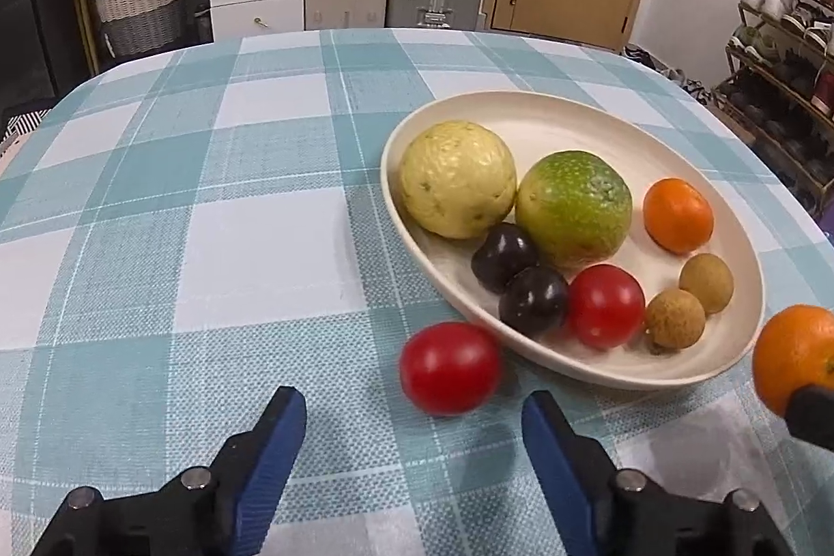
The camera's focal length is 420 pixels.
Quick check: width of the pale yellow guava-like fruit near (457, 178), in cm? around 4.7 centimeters
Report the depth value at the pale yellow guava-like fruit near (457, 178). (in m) around 0.144 meters
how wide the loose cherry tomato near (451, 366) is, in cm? around 3.0 centimeters
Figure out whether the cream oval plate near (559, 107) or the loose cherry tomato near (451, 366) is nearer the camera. the loose cherry tomato
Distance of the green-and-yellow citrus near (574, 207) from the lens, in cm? around 13.9 centimeters
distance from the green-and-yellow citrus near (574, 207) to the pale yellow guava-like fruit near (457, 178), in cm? around 4.3 centimeters
